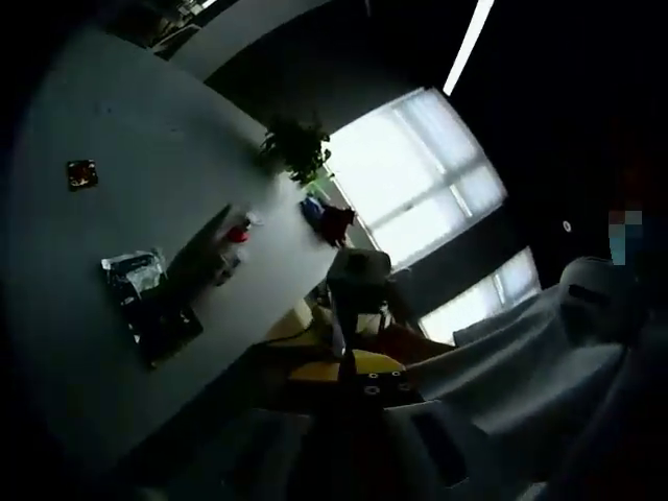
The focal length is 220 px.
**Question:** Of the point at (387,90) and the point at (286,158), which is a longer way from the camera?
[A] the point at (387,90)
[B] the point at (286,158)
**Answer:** [A] the point at (387,90)

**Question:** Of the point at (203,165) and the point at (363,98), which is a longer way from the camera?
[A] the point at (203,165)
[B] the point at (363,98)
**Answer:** [B] the point at (363,98)

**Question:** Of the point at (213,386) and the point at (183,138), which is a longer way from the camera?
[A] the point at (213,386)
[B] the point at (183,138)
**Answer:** [B] the point at (183,138)

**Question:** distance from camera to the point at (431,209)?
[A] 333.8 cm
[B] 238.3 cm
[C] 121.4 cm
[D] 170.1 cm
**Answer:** [B] 238.3 cm

